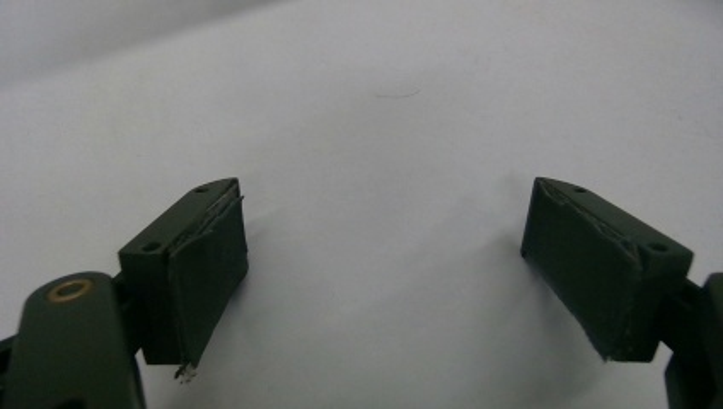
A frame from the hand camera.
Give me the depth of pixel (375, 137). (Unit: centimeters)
around 12.5cm
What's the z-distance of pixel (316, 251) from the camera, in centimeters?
around 10.8cm
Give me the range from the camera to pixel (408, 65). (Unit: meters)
around 0.139m
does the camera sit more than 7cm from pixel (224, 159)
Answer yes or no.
yes
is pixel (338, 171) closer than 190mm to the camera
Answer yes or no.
yes
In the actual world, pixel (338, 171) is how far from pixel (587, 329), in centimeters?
around 7.9cm
